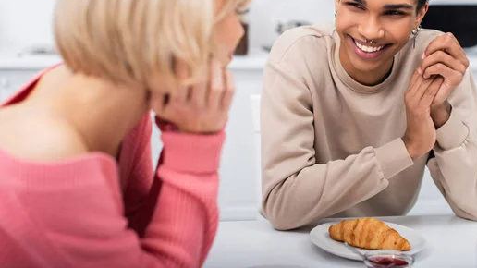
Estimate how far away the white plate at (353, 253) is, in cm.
110.7
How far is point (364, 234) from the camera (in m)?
1.091
